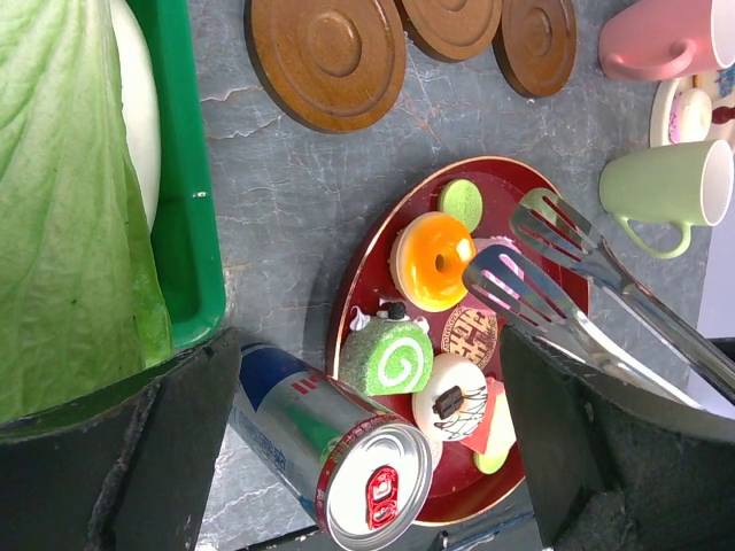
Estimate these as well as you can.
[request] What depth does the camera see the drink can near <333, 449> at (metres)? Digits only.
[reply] 0.165
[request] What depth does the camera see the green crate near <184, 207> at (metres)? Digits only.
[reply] 0.188
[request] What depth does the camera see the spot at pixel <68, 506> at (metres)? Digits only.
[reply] 0.067
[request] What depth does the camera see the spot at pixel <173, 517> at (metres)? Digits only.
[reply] 0.100
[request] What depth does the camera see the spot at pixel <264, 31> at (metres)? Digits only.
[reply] 0.247
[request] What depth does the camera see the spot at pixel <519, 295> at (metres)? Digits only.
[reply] 0.221
